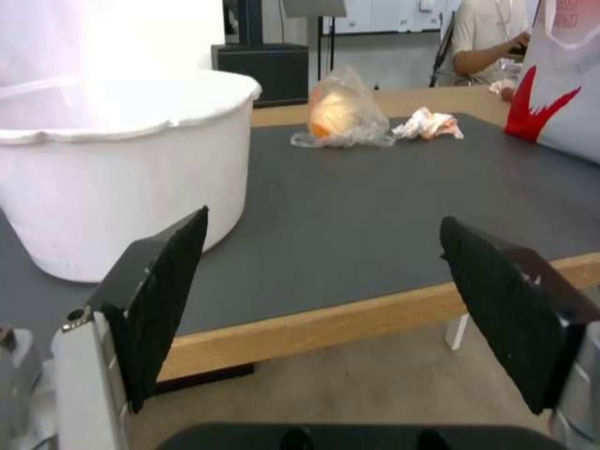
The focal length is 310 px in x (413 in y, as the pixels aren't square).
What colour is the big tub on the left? The big tub is white.
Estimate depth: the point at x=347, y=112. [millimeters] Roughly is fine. 442 millimetres
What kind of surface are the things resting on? A dark grey tabletop with a wooden edge
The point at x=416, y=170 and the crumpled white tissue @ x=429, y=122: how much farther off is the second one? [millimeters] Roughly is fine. 98 millimetres
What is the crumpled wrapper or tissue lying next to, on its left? It is next to a clear plastic bag with something orange inside.
